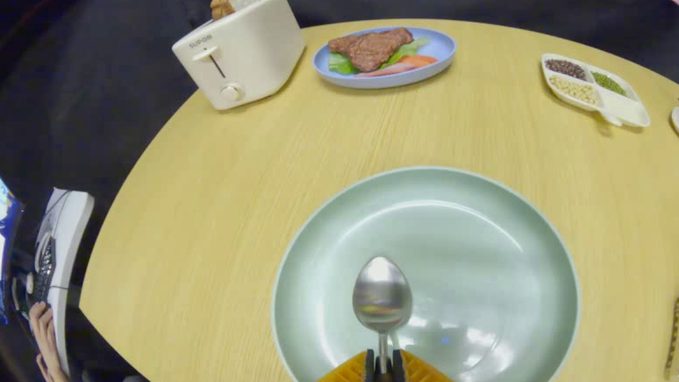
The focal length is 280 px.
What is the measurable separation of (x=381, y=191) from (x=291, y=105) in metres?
0.229

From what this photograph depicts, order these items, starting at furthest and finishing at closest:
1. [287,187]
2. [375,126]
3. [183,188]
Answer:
[183,188], [375,126], [287,187]

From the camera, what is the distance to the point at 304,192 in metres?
0.262

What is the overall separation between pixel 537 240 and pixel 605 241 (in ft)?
0.262

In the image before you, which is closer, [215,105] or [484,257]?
[484,257]

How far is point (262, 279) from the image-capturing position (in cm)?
21.8

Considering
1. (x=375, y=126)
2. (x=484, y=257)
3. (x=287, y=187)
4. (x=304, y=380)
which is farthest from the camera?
(x=375, y=126)

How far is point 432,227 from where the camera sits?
0.648 ft

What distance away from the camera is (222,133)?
0.376 meters

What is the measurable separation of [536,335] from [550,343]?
0.043 feet

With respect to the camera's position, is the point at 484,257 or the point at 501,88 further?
the point at 501,88

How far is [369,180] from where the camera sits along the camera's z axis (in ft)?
0.689

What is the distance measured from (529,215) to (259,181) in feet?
0.822

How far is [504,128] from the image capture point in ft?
0.835

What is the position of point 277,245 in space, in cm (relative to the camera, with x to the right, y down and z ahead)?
(-5.4, 5.1, 23.4)

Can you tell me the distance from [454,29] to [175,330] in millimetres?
707

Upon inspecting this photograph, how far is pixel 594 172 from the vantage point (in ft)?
0.635

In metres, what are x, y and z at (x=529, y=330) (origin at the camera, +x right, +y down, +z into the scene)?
(0.121, 0.101, 0.130)

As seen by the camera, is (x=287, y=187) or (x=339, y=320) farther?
(x=287, y=187)

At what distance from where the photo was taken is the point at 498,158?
23.2 centimetres

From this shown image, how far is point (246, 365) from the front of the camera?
0.176 meters

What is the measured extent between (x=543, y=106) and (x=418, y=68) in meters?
0.169

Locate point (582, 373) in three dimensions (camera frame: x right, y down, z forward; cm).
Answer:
(16.5, 14.1, 9.7)
